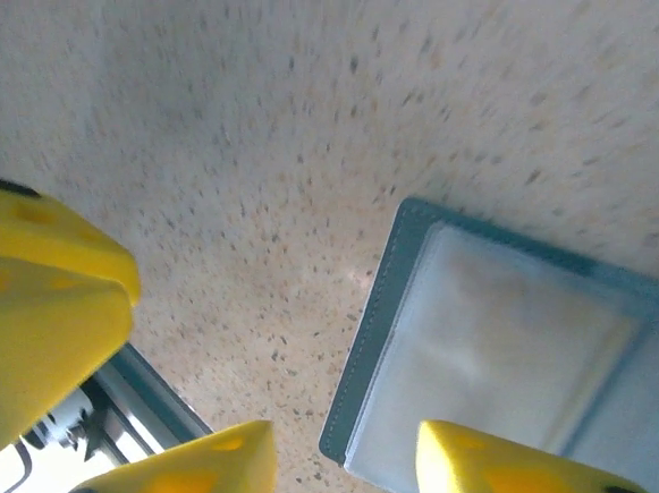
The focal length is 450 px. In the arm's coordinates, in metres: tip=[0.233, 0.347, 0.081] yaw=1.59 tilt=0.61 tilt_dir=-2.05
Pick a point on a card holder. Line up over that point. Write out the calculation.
Card holder: at (508, 353)
Spot straight below the gripper: (455, 343)
Offset right in the image ≈ 0.018 m
Offset up in the image ≈ 0.000 m
Image right, in the arm's axes = (cos(yaw), sin(yaw)) = (cos(1.59), sin(1.59)) = (-0.019, 1.000)
Image up, in the arm's axes = (-sin(yaw), cos(yaw)) = (-1.000, -0.019)
Move = offset right × image right + offset up × image up = 0.018 × (-0.019, 1.000) + 0.000 × (-1.000, -0.019) = (0.000, 0.018) m
Target = tip + move = (0.233, 0.347) + (0.000, 0.018) = (0.233, 0.365) m
Length of the move = √(0.000² + 0.018²) = 0.018 m
Lined up to begin with (within 0.02 m)? 0.018 < 0.02, so yes
